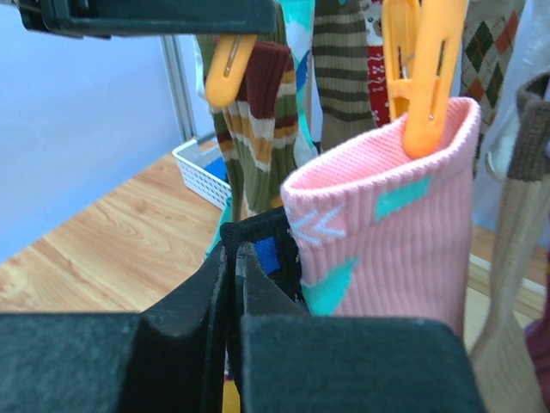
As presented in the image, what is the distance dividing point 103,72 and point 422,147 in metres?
0.749

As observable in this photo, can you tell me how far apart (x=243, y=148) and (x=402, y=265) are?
5.15 inches

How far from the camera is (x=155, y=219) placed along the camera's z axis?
2.273ft

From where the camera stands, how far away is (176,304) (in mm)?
84

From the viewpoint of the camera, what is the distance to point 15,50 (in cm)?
57.3

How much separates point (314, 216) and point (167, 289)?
49.5 centimetres

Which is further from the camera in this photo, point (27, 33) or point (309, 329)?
point (27, 33)

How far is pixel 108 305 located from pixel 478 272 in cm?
54.0

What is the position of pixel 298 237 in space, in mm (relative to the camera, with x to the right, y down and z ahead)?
(8, 11, 129)

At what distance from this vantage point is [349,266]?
137 mm

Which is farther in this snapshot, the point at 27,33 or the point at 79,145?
the point at 79,145

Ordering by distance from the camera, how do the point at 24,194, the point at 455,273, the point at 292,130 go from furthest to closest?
the point at 24,194 > the point at 292,130 > the point at 455,273

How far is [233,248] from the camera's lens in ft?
0.461

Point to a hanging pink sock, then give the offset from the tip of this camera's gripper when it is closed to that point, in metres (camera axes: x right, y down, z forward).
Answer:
[397, 224], offset (0.059, -0.012, -0.015)

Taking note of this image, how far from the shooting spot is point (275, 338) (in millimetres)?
33

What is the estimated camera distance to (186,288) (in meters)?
0.096

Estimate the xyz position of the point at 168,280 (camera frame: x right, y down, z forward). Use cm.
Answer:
(-17.1, 11.8, 57.9)

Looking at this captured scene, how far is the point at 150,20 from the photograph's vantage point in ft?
0.443

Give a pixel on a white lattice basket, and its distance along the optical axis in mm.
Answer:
[204,172], 685 mm
